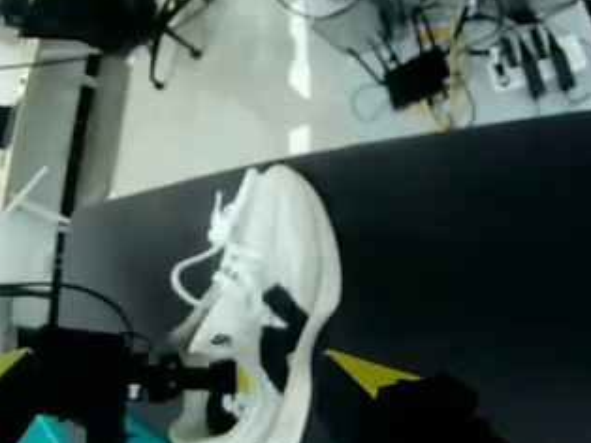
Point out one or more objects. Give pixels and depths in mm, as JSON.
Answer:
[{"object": "shoe", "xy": [273, 291], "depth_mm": 344}]

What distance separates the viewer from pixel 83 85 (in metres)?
3.030

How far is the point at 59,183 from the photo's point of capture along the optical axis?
112.28 inches

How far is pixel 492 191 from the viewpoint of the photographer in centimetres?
29.0

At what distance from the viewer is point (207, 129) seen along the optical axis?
1.844m

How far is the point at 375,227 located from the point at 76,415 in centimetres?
28.4

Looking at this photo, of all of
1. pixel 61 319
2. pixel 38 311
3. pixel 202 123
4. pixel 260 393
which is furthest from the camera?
pixel 38 311

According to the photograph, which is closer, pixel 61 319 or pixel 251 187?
pixel 251 187

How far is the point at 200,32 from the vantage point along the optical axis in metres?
2.029

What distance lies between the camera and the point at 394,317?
0.331 metres

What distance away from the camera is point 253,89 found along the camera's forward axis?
1.652 m

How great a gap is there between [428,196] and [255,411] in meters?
0.232

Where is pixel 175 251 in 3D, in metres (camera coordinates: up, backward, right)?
(-0.045, -0.557, -0.172)

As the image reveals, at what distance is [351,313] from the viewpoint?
360 millimetres

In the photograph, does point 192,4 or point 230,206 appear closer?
point 230,206

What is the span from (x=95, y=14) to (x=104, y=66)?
1622 mm

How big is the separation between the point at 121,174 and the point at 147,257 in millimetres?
2047

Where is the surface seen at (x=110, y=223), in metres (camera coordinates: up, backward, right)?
(-0.005, -0.731, -0.367)
